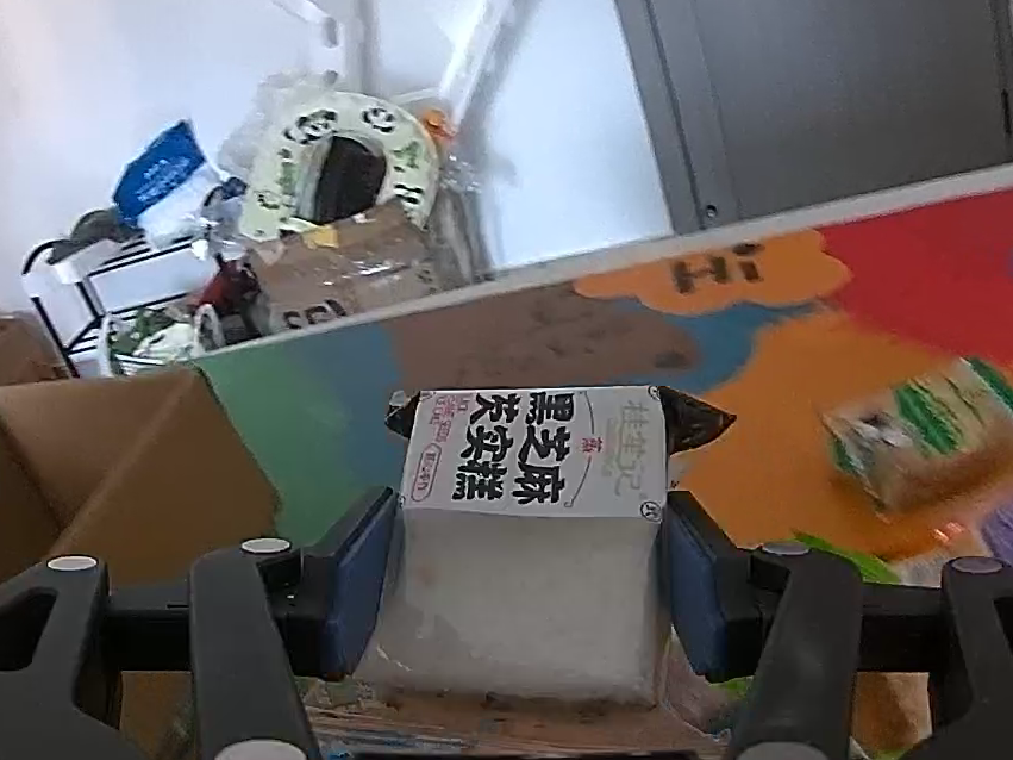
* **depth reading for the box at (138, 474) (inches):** 12
